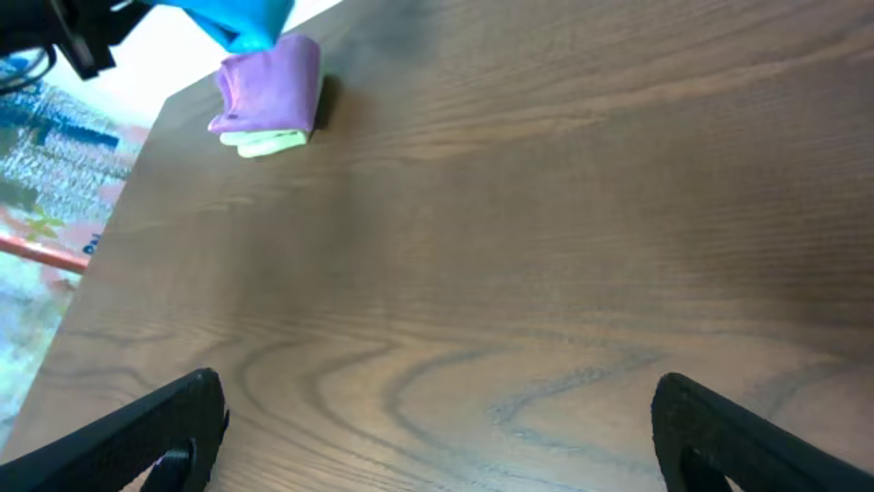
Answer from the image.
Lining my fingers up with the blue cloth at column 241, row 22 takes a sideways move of 16.1 centimeters to the left.
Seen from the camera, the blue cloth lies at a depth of 36.2 centimeters.
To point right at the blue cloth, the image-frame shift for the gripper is up.
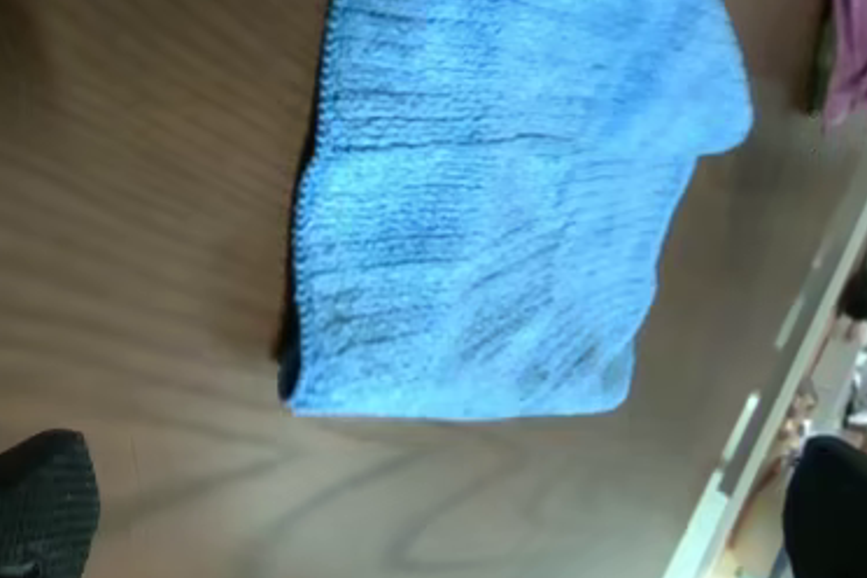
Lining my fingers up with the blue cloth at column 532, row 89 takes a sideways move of 3.6 centimeters to the right.
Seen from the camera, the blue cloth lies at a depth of 26.8 centimeters.
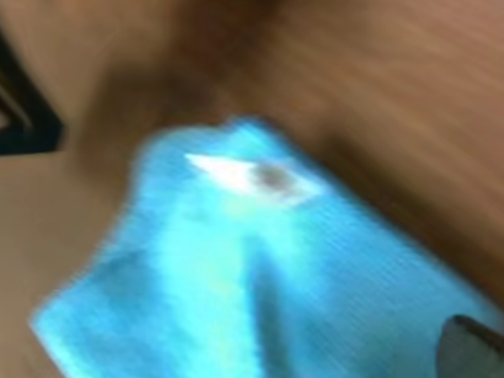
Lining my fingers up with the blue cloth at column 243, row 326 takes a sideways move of 1.5 centimeters to the right.
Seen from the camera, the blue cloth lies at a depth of 19.6 centimeters.
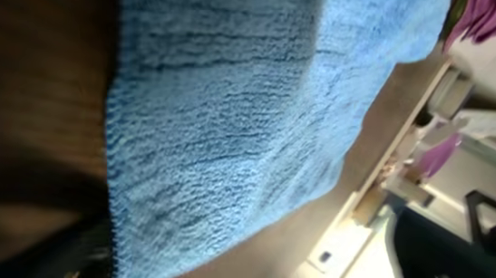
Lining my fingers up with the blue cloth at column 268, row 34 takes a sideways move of 0.6 centimeters to the right.
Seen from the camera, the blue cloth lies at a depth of 10.1 centimeters.
